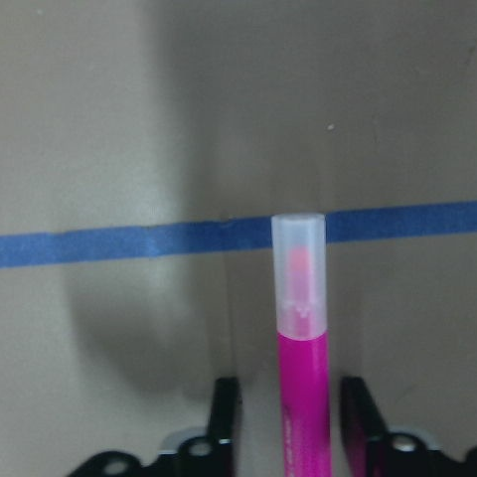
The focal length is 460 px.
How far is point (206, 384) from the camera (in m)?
0.152
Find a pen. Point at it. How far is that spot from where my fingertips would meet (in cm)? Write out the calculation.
Where the fingertips would meet: at (290, 405), depth ≈ 16.0 cm
Pen: at (297, 233), depth ≈ 13.6 cm
Forward = object depth − fingertip depth = 13.6 − 16.0 = -2.4 cm
Right of the fingertips ≈ 0.0 cm
Down from the fingertips ≈ -6.0 cm
Distance = √(forward² + right² + down²) = √((-2.4)² + 0.0² + (-6.0)²) = 6.5 cm
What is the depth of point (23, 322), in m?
0.145
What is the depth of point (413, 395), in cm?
15.7
